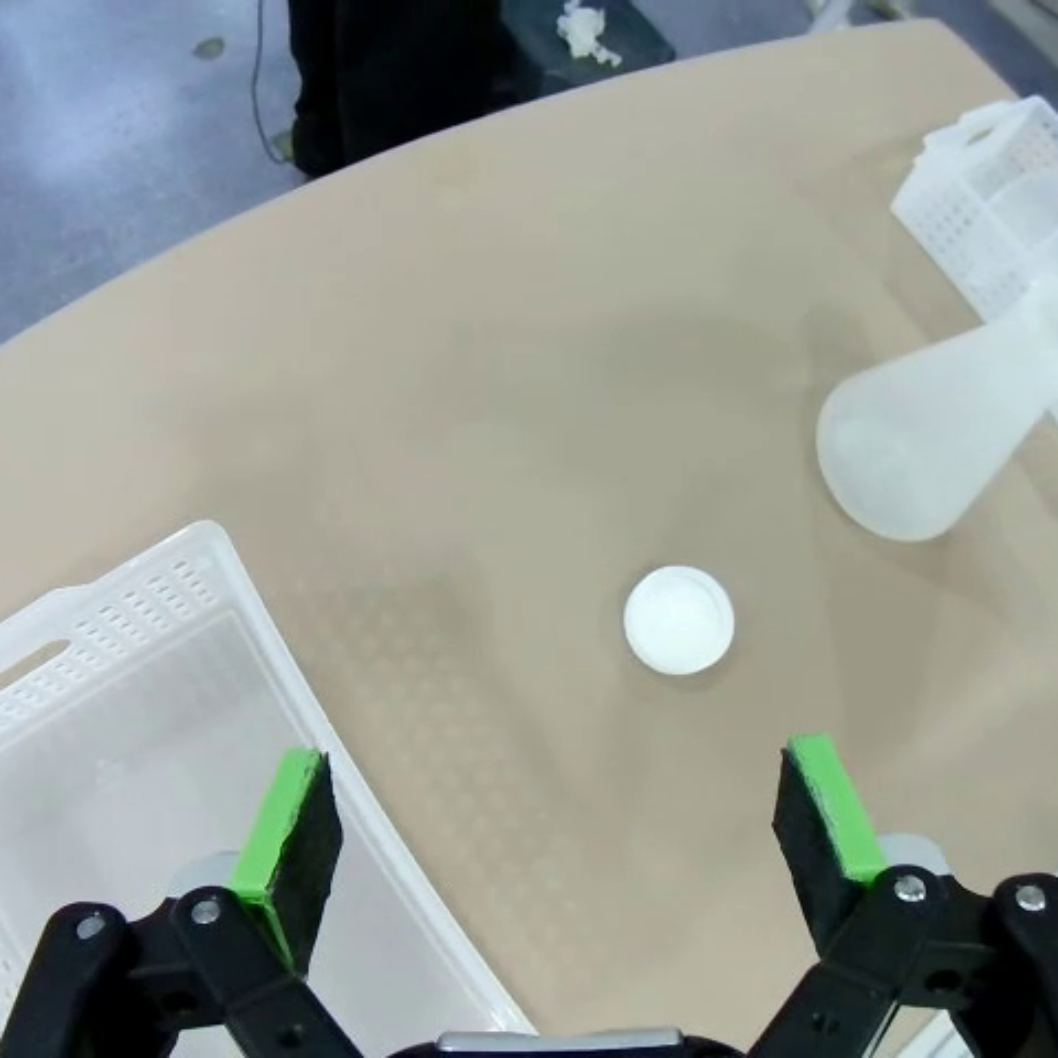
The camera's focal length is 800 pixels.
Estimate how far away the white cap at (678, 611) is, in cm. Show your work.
Actual size ~ 5.2 cm
Endpoints: (678, 567), (678, 673)
Size in pixels = 673 - 567 = 106 px
Depth = focal length * actual size / size in pixels = 800 * 5.2 / 106 = 39.2 cm
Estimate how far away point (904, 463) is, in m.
0.385
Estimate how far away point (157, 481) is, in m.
0.354
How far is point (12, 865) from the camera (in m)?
0.286
